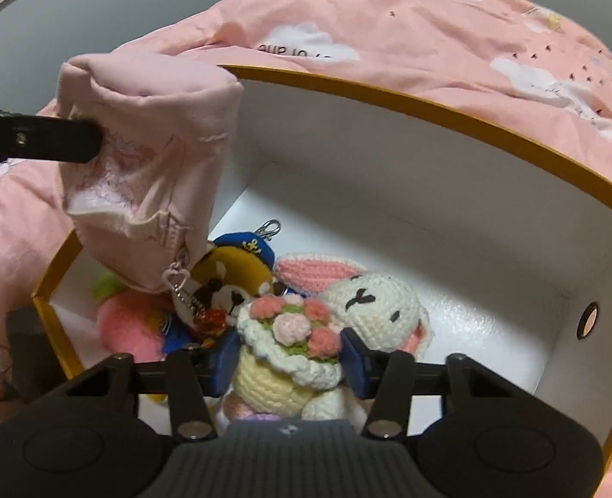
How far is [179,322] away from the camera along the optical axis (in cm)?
19.9

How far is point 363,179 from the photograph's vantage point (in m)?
0.233

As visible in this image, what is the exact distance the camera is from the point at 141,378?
79 millimetres

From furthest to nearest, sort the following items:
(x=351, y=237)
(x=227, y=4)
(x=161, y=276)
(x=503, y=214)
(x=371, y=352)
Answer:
1. (x=227, y=4)
2. (x=351, y=237)
3. (x=503, y=214)
4. (x=161, y=276)
5. (x=371, y=352)

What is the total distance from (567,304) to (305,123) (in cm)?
22.9

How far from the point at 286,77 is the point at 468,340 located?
0.678 ft

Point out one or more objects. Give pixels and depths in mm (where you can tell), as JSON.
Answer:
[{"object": "capped dog toy", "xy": [232, 279], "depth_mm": 206}, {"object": "crocheted rabbit", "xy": [376, 303]}, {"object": "open box", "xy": [448, 117], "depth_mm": 136}, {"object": "heart charm", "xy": [174, 276], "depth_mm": 140}]

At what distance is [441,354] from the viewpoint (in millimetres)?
193

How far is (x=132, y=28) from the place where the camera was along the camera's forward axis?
1.053m

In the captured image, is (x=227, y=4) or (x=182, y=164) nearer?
(x=182, y=164)

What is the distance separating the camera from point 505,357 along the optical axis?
17.9 cm

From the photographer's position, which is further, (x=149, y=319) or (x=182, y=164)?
(x=149, y=319)

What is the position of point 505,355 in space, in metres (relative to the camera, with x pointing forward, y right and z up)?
(0.179, 0.135, -0.070)

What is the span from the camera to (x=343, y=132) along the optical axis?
19.9 centimetres

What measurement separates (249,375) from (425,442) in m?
0.086

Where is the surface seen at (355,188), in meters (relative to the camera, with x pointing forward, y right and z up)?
(0.250, 0.039, 0.048)

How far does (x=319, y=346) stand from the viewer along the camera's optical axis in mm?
119

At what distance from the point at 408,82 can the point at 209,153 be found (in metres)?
0.305
